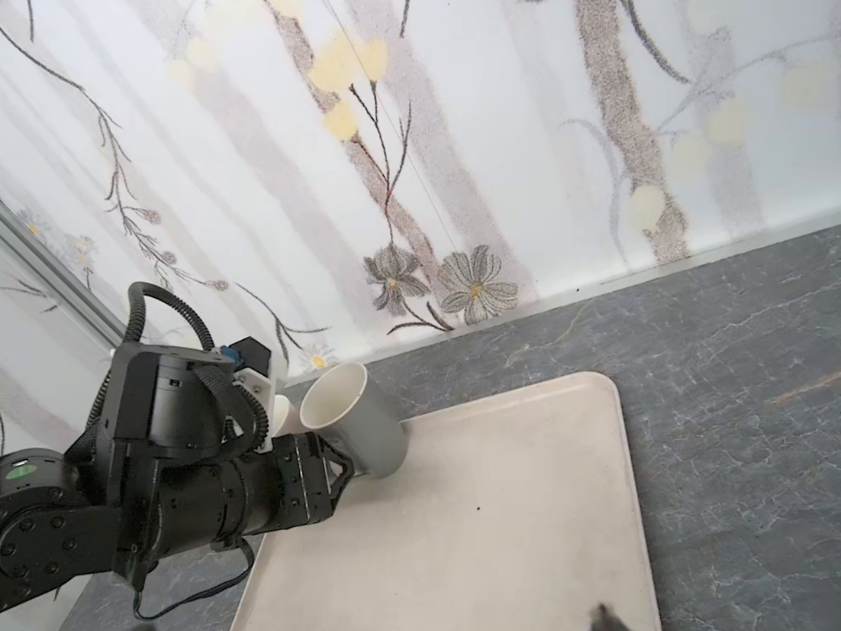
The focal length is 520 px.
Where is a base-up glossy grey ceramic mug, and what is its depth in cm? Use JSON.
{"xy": [351, 415], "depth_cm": 48.0}
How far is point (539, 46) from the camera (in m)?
0.47
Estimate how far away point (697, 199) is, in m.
0.50
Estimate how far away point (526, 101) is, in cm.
50.0
